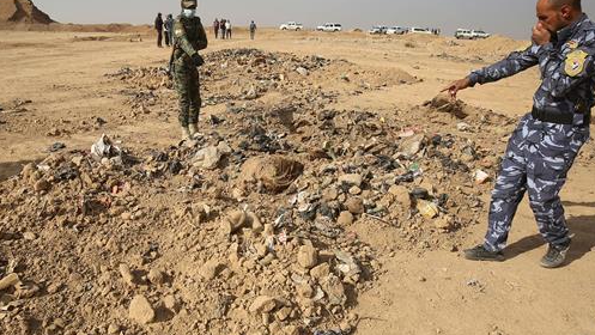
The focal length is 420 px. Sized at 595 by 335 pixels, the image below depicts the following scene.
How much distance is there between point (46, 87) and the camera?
1068 centimetres

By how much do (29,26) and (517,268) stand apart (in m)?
42.4

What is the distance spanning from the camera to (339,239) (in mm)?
3134

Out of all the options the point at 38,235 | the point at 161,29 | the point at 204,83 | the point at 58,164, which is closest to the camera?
the point at 38,235

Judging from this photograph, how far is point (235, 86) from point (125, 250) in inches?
297

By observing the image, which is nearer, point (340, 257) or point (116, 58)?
point (340, 257)

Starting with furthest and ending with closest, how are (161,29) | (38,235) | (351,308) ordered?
(161,29) > (38,235) > (351,308)

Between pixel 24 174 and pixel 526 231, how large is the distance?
437 cm

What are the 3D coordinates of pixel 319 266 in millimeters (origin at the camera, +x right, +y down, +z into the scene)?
(141, 634, 2662)

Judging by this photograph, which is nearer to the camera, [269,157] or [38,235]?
[38,235]

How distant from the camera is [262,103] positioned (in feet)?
27.6

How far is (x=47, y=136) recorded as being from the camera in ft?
22.4

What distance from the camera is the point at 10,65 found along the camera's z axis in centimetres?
1491

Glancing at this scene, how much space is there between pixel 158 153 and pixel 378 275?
9.47 feet

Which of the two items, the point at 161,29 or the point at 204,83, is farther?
the point at 161,29

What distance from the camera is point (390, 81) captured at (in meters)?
10.8

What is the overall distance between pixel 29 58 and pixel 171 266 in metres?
17.7

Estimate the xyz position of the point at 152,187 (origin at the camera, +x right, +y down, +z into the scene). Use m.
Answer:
(-1.29, 0.18, 3.88)

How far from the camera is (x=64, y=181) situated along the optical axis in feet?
12.4

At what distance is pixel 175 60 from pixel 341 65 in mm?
7390

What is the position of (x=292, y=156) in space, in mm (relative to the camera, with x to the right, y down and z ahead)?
(-43, -119, 4512)

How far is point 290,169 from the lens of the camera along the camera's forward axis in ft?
13.4

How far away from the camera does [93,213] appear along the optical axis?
342cm
